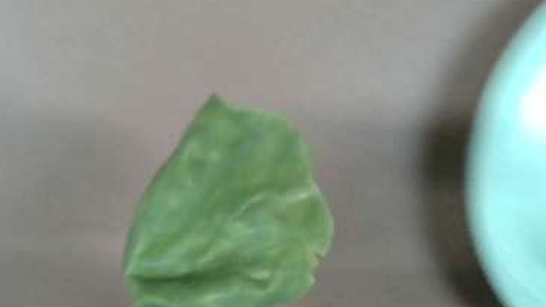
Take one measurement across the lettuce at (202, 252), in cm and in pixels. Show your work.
Physical size: about 4.8 cm
Edge pixels: (129, 230), (310, 286)
Size in the image = sqrt((310 - 129)^2 + (286 - 230)^2) = 189 px
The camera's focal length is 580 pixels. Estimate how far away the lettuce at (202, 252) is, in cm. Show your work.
Depth = focal length * physical size / size in the image = 580 * 4.8 / 189 = 14.7 cm
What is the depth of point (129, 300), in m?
0.27
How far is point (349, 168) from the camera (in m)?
0.26
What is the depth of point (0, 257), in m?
0.26
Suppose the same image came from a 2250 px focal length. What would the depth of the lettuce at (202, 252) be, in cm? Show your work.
Depth = focal length * physical size / size in the image = 2250 * 4.8 / 189 = 57.1 cm
